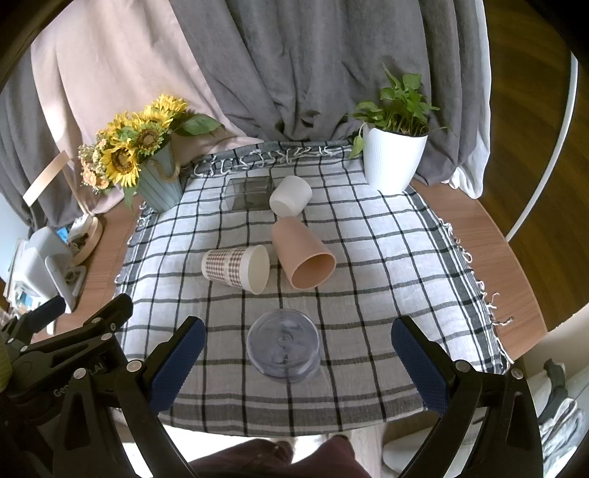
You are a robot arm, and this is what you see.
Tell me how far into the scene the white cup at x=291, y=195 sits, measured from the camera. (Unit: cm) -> approximately 40.6 centimetres
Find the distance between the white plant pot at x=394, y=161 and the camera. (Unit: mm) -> approximately 401 millimetres
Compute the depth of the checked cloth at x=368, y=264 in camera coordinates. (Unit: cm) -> approximately 36.7 centimetres
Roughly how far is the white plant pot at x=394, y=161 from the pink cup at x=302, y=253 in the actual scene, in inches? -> approximately 11.1 inches
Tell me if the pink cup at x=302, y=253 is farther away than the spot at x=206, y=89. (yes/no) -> no
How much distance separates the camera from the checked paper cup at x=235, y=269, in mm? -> approximately 310 millimetres
